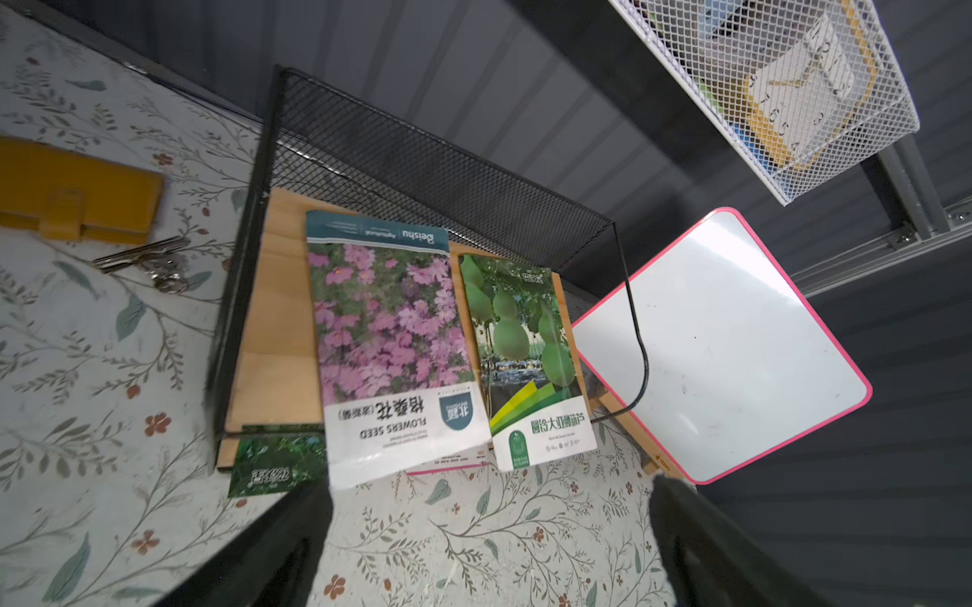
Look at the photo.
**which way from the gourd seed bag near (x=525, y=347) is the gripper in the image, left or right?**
left

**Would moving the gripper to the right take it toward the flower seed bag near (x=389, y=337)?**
no

